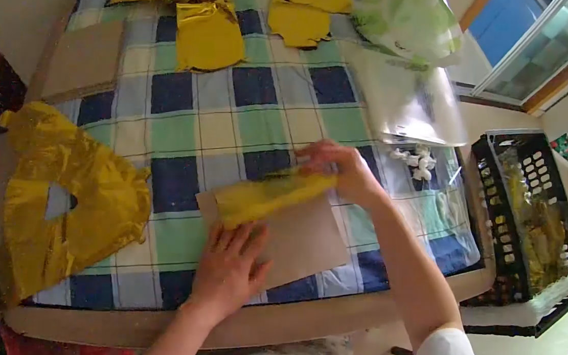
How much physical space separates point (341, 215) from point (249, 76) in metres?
0.29

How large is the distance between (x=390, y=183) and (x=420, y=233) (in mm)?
100

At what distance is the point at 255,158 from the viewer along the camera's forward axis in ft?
1.62

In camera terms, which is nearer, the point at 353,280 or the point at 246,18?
the point at 353,280

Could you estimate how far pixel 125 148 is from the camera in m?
0.46

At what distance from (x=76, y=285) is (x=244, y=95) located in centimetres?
41.5

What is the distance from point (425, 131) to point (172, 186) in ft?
1.53

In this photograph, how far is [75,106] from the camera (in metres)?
0.48

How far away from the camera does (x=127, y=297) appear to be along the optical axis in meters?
0.38

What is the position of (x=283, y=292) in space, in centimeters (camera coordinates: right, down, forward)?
(0.2, 16.3, 43.1)

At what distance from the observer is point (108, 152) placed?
1.495 feet

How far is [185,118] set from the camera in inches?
19.63

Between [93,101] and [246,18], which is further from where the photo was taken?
[246,18]

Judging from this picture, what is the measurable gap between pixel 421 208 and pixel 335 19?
0.45 meters

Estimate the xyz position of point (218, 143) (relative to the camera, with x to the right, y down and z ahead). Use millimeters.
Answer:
(-103, -55, 492)

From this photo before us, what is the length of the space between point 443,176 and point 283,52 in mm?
395

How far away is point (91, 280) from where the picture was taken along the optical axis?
37.5 cm

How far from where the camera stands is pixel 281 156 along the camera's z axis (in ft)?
1.65

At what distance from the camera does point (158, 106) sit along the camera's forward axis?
500 mm

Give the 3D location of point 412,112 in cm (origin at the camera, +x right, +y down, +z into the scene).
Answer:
(25.4, -13.1, 57.6)
